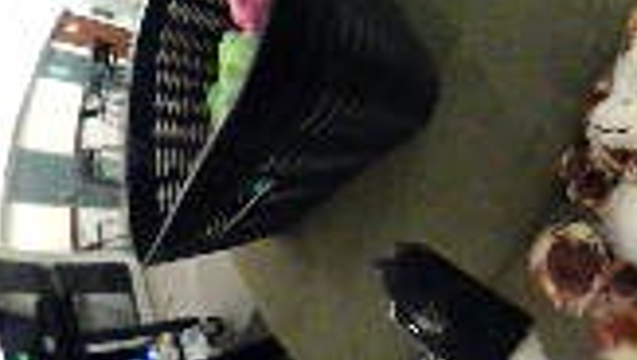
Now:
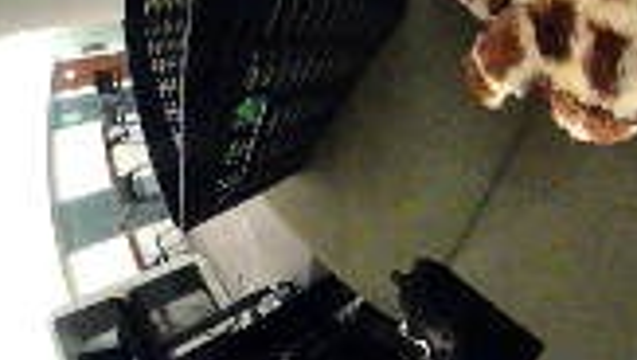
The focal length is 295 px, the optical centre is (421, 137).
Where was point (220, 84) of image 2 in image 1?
[235, 163]
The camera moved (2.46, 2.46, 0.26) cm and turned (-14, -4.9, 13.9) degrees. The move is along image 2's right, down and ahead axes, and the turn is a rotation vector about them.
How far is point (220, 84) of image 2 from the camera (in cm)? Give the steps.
In image 1: (235, 163)
Lens distortion: too large to triangulate
Estimated depth ≈ 11.9 cm
